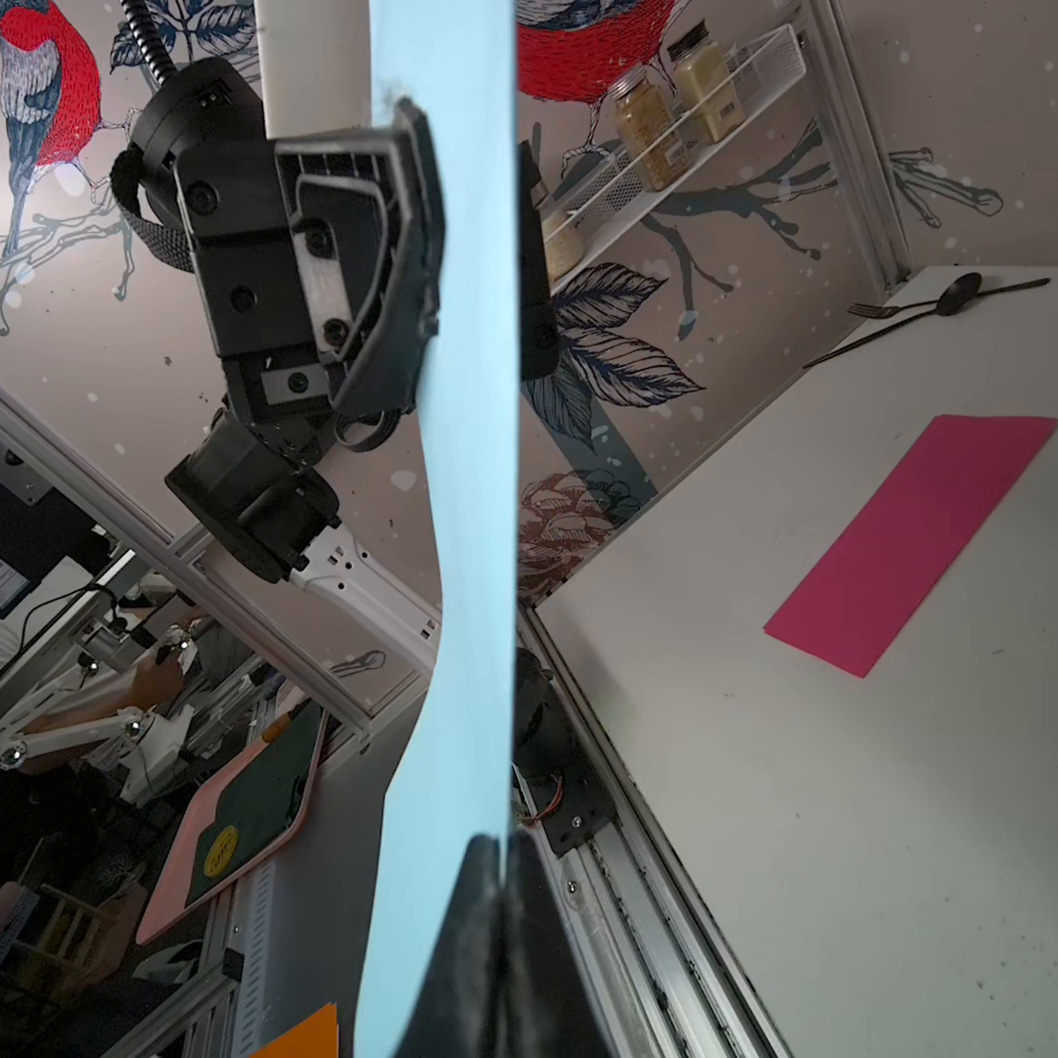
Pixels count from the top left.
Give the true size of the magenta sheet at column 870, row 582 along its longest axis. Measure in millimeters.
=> 296
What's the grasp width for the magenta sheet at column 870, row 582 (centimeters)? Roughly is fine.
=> 10
